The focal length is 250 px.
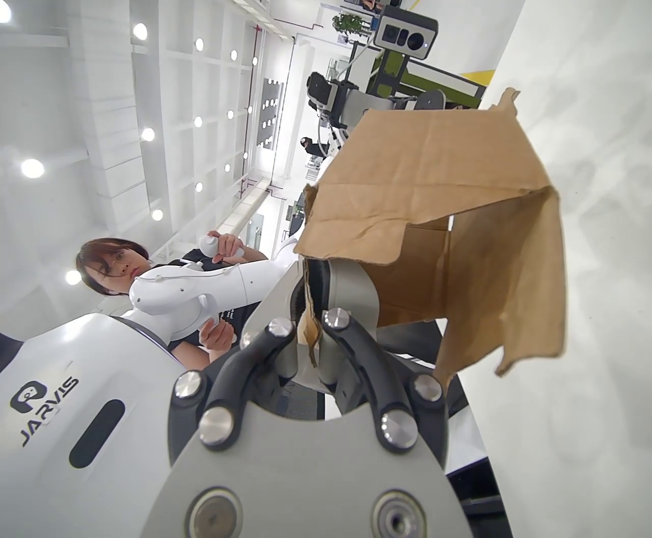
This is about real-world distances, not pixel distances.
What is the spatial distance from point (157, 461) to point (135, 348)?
139mm

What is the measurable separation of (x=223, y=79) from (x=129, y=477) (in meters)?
6.386

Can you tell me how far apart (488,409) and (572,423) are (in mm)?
108

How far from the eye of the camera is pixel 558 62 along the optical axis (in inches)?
10.90

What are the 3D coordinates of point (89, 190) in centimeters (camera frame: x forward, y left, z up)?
(330.3, 335.4, 90.8)

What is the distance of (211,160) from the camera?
205.44 inches

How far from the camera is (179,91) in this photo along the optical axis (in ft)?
13.340

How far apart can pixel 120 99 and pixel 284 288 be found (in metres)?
4.903

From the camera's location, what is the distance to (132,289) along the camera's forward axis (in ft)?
1.380

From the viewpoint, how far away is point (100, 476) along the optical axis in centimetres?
20.9

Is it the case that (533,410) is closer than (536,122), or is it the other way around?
(533,410)

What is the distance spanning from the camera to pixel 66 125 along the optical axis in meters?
2.878

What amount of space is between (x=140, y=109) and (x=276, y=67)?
309.4 cm

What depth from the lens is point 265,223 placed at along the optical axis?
20.039 feet

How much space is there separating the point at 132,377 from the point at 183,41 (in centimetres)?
561.8

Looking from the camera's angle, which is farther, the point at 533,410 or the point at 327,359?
the point at 533,410

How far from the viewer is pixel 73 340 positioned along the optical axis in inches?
11.40

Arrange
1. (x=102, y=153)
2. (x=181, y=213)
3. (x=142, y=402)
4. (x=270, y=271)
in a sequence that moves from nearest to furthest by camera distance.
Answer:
(x=142, y=402) → (x=270, y=271) → (x=102, y=153) → (x=181, y=213)

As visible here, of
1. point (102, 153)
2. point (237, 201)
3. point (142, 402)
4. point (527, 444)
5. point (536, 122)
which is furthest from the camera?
point (237, 201)

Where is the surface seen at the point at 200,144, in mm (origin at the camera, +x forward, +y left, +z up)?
(4832, 2453, 2218)

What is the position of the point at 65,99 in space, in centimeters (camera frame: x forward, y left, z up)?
(278.7, 330.8, 198.2)

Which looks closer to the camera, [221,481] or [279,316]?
[221,481]

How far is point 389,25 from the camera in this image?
25.2 cm
